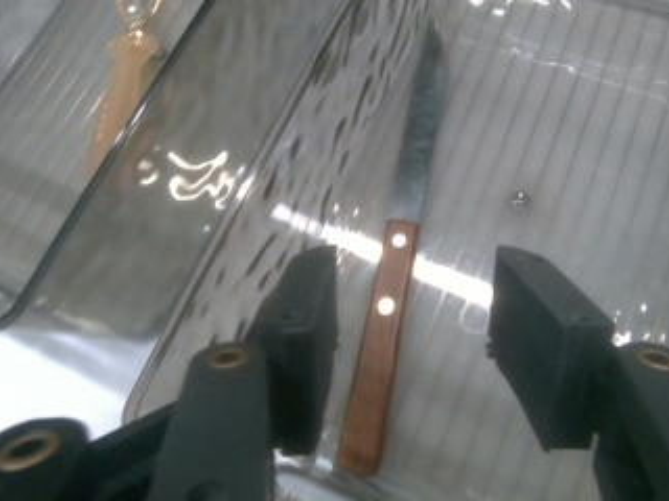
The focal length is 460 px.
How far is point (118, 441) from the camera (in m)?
0.06
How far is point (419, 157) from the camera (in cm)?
20.4
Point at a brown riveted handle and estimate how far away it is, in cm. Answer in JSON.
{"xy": [362, 437], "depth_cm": 17.1}
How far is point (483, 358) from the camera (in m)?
0.18
